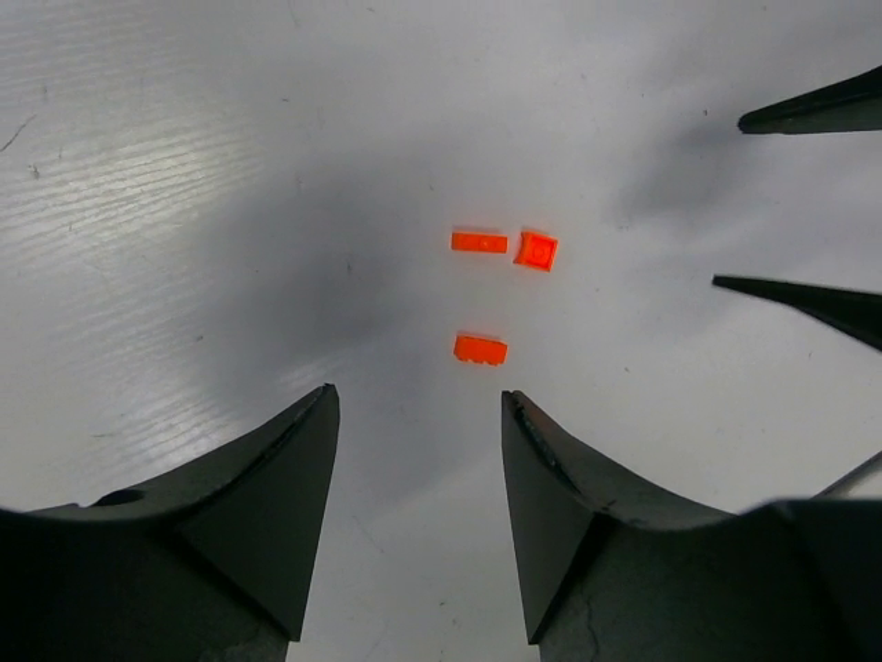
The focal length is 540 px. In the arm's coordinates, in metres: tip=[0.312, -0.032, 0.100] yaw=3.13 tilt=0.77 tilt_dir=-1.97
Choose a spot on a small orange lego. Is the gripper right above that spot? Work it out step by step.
Small orange lego: at (538, 251)
Spot straight below the gripper: (352, 337)
Gap right in the image ≈ 0.090 m
Gap up in the image ≈ 0.038 m
Image right, in the arm's axes = (cos(yaw), sin(yaw)) = (cos(3.13), sin(3.13)) = (-1.000, 0.012)
Image up, in the arm's axes = (-sin(yaw), cos(yaw)) = (-0.012, -1.000)
Move = gap right × image right + gap up × image up = 0.090 × (-1.000, 0.012) + 0.038 × (-0.012, -1.000) = (-0.090, -0.037) m
Goal = tip + move = (0.312, -0.032) + (-0.090, -0.037) = (0.222, -0.069) m
Distance to move = √((-0.090)² + (-0.037)²) = 0.097 m
Lined up (within 0.02 m)? 0.097 ≥ 0.02, so no
